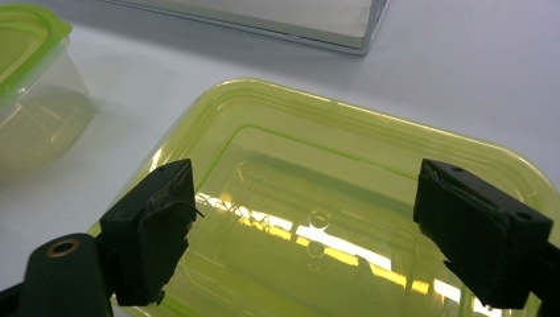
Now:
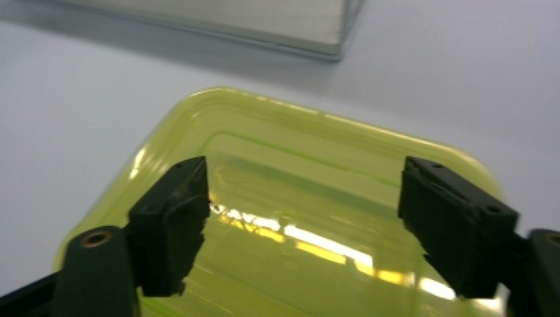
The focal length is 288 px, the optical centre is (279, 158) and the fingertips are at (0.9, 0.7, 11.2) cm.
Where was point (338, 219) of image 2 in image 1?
[367, 221]
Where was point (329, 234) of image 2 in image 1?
[355, 236]
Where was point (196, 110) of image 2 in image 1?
[221, 102]
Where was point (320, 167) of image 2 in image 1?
[346, 164]
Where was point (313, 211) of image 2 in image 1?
[336, 212]
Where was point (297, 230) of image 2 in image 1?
[315, 230]
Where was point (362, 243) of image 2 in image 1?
[393, 247]
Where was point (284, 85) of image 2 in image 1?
[308, 77]
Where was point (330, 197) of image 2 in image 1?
[356, 197]
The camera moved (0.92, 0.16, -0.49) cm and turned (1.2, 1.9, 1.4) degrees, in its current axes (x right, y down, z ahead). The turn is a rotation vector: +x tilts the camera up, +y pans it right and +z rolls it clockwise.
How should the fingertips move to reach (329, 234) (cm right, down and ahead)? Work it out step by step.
Match in image 1: (355, 236)
Lens distortion: small
With the camera's turn undone = (355, 236) rotated by (-1.2, -1.9, -1.4) degrees = (347, 240)
Shift in x = 347 - 329 = 18 px
Pixels from centre = 347 - 279 = 68 px
Depth = (focal length * move right - pixels from centre * move ahead) / shift = (288 * 0.92 - 68 * (-0.49)) / 18 = (264.96 - (-33.32)) / 18 = 298.28 / 18 = 16.6 cm
Right of the camera = (x - centre x) * depth / focal length = (329 - 279) * 16.6 / 288 = 2.9 cm
Down from the camera = (y - centre y) * depth / focal length = (234 - 158) * 16.6 / 288 = 4.4 cm
Offset = (right, down, depth) - fingertips = (2.9, 4.4, 16.6) - (0.9, 0.7, 11.2) = (2.0, 3.7, 5.4) cm
Between the fingers? no
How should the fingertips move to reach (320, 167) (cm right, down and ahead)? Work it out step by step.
Match in image 1: (346, 164)
Lens distortion: small
With the camera's turn undone = (346, 164) rotated by (-1.2, -1.9, -1.4) degrees = (336, 168)
Shift in x = 336 - 320 = 16 px
Pixels from centre = 336 - 279 = 57 px
Depth = (focal length * move right - pixels from centre * move ahead) / shift = (288 * 0.92 - 57 * (-0.49)) / 16 = (264.96 - (-27.93)) / 16 = 292.89 / 16 = 18.3 cm
Right of the camera = (x - centre x) * depth / focal length = (320 - 279) * 18.3 / 288 = 2.6 cm
Down from the camera = (y - centre y) * depth / focal length = (167 - 158) * 18.3 / 288 = 0.6 cm
Offset = (right, down, depth) - fingertips = (2.6, 0.6, 18.3) - (0.9, 0.7, 11.2) = (1.7, -0.1, 7.1) cm
Between the fingers? no
